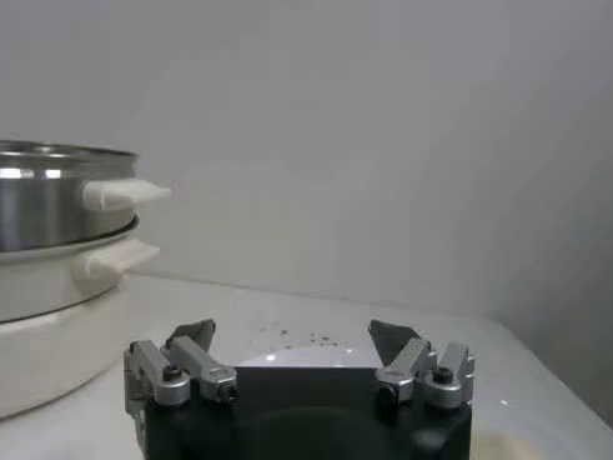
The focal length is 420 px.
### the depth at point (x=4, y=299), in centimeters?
~30.1 cm

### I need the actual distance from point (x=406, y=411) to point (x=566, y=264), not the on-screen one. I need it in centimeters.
~61.9 cm

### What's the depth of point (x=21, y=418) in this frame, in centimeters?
~33.0 cm

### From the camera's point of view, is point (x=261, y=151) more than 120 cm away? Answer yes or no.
no

